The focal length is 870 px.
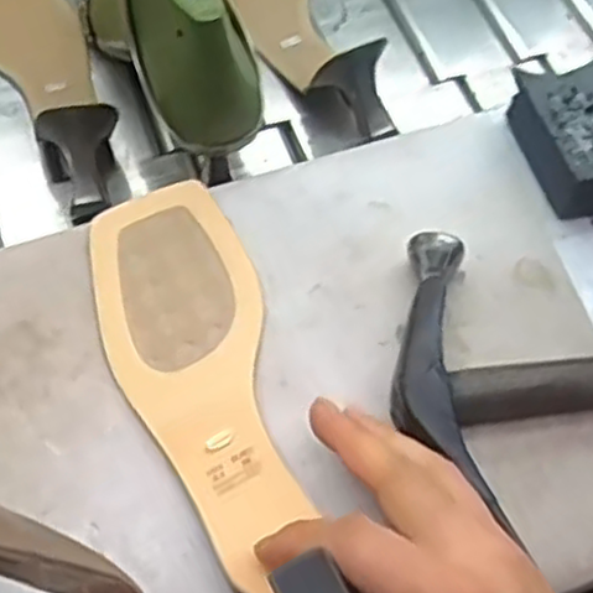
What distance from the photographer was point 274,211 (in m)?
0.459

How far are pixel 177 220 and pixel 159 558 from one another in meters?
0.170

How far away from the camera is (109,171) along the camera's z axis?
549 mm

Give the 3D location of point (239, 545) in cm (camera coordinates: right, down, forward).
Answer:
(-2.4, 10.3, 36.2)

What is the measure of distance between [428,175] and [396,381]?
134 millimetres

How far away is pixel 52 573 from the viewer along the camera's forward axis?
0.273m

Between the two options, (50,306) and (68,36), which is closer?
(50,306)

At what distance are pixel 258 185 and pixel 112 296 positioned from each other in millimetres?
103

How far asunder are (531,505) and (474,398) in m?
0.054

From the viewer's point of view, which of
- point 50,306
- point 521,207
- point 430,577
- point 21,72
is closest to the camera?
point 430,577

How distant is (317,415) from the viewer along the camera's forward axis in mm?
373

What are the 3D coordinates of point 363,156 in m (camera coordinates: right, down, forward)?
(0.037, -0.078, 0.480)

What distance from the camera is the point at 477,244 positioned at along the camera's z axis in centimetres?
45.6

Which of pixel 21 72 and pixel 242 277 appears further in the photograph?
pixel 21 72

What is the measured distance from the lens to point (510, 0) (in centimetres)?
62.8

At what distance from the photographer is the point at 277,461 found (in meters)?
0.382

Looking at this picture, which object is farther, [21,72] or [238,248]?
[21,72]

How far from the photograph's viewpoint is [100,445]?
391 millimetres

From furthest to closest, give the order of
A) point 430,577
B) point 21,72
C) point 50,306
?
point 21,72
point 50,306
point 430,577

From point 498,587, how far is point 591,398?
0.434 ft

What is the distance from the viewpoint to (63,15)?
1.937ft

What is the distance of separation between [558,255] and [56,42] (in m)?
0.357

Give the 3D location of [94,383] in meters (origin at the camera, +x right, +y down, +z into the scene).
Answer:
(-0.095, 0.040, 0.405)
